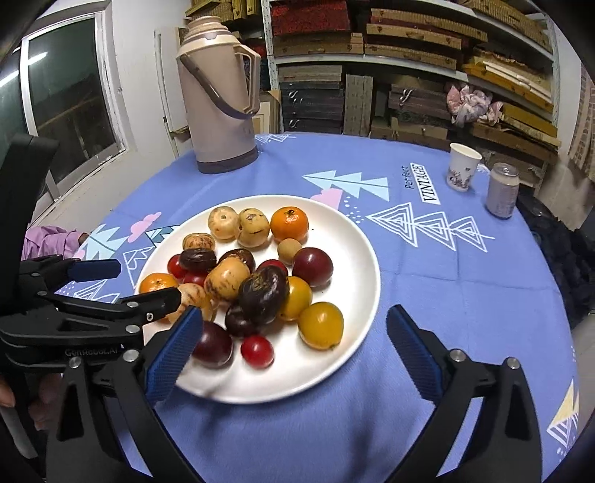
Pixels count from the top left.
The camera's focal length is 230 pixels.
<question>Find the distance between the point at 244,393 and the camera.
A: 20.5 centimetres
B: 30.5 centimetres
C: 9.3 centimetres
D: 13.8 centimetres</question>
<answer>D</answer>
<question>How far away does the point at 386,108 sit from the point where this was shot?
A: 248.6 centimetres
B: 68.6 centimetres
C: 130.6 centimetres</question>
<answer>C</answer>
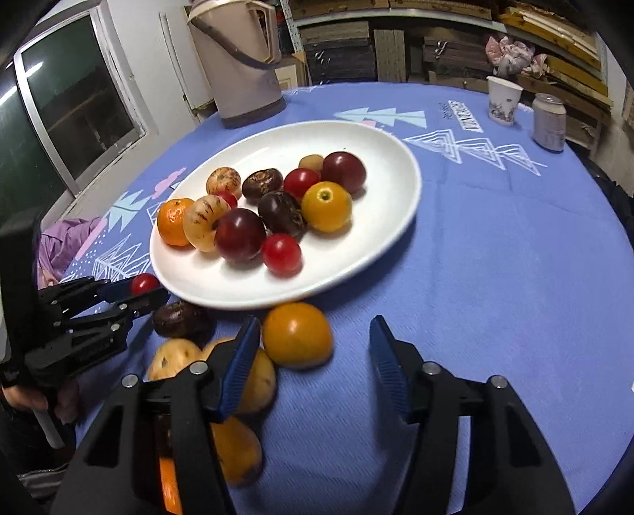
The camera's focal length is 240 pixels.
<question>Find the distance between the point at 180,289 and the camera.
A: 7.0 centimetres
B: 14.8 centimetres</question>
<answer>B</answer>
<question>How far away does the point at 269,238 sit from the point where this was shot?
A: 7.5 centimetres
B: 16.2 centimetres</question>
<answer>B</answer>
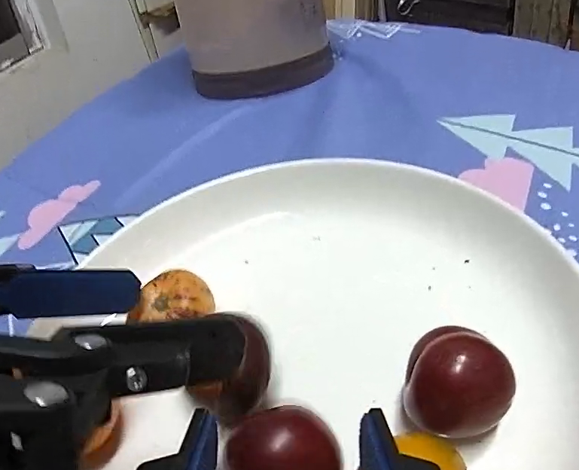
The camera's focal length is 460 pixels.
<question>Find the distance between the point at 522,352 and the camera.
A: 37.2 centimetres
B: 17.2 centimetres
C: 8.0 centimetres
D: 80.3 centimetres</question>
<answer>B</answer>
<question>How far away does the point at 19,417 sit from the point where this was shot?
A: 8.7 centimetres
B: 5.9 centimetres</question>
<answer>B</answer>
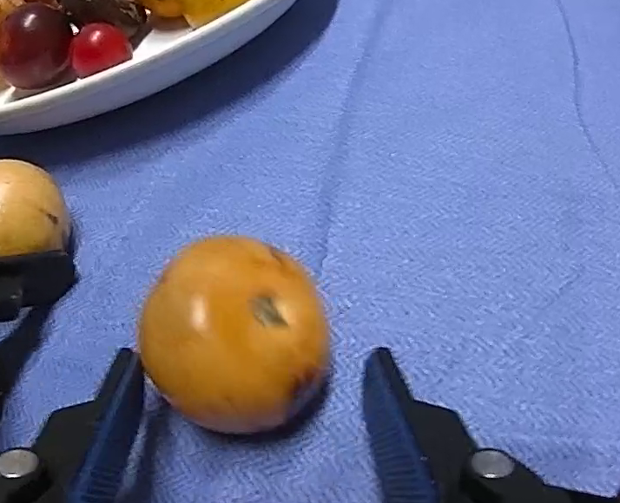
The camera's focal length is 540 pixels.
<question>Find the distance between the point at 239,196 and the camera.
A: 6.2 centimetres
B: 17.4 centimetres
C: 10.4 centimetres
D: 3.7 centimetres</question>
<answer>B</answer>
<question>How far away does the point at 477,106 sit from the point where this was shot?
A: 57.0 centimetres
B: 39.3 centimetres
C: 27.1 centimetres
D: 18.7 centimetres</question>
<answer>D</answer>
